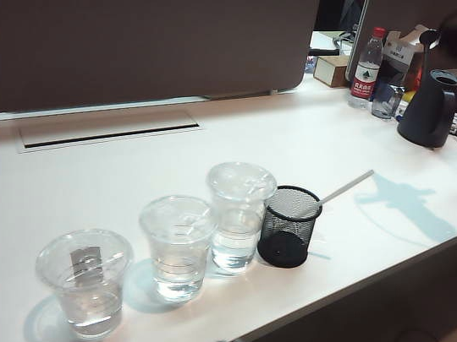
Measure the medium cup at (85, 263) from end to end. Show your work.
Physical size ≈ 12.0 cm
Edge pixels: (66, 234), (120, 317)
Size in the image = √((120 − 66)² + (317 − 234)²) = 99 px
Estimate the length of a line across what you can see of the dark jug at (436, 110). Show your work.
Physical size ≈ 11.5 cm
Edge pixels: (413, 98), (452, 118)
Size in the image = √((452 − 413)² + (118 − 98)²) = 44 px
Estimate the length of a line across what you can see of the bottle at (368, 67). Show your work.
Physical size ≈ 6.1 cm
Edge pixels: (358, 64), (377, 70)
Size in the image = √((377 − 358)² + (70 − 64)²) = 20 px
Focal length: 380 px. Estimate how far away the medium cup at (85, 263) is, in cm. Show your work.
Depth = focal length × physical size / size in the image = 380 × 12.0 / 99 = 46.1 cm
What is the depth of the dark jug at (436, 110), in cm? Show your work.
Depth = focal length × physical size / size in the image = 380 × 11.5 / 44 = 99.3 cm
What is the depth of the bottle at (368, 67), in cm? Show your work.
Depth = focal length × physical size / size in the image = 380 × 6.1 / 20 = 115.9 cm
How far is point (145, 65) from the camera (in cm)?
93.6
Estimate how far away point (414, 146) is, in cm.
105.7
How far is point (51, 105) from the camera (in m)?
0.874
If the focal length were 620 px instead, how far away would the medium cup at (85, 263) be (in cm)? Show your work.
Depth = focal length × physical size / size in the image = 620 × 12.0 / 99 = 75.2 cm
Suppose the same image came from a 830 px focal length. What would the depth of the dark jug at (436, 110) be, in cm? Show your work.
Depth = focal length × physical size / size in the image = 830 × 11.5 / 44 = 216.9 cm
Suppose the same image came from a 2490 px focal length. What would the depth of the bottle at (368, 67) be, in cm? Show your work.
Depth = focal length × physical size / size in the image = 2490 × 6.1 / 20 = 759.5 cm
